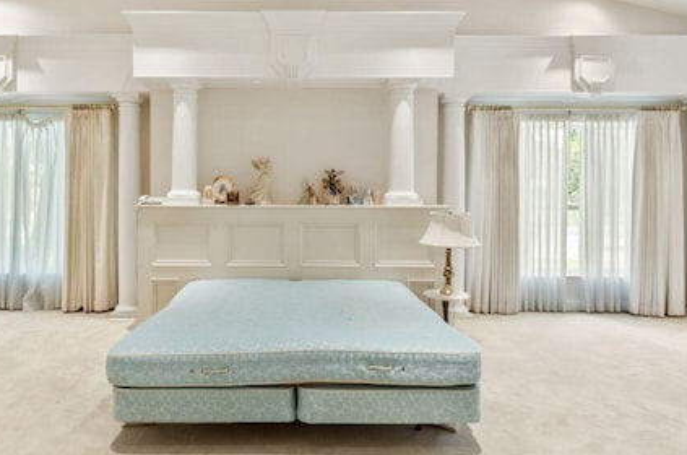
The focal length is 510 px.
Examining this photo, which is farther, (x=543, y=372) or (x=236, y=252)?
(x=236, y=252)

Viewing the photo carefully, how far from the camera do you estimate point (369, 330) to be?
8.84 ft

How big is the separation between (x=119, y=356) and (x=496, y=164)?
4046 mm

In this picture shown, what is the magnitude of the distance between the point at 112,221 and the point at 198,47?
6.32 ft

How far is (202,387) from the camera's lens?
2352 millimetres

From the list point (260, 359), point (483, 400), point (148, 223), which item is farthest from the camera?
point (148, 223)

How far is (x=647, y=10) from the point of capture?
197 inches

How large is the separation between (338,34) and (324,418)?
3084 mm

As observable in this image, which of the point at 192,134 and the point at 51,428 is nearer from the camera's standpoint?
the point at 51,428

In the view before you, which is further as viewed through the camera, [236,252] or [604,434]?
[236,252]

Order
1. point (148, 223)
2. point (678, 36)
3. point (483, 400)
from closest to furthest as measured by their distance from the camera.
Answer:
point (483, 400)
point (148, 223)
point (678, 36)

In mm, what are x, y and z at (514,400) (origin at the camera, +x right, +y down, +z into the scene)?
(947, 971, 3085)

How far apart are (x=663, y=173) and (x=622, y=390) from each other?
285 centimetres

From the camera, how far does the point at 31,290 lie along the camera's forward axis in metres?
4.82

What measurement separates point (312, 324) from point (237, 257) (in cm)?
170

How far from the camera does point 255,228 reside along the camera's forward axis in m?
4.29

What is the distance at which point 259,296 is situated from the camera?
3419 millimetres

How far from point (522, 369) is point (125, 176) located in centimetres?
366

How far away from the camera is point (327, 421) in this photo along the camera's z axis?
7.92 feet

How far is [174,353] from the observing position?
2.35 m

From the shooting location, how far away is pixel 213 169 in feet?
15.3

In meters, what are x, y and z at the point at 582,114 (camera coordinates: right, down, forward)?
(2.34, -1.13, 5.34)

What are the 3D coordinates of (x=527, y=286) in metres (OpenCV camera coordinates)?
(1.80, 0.58, 5.39)
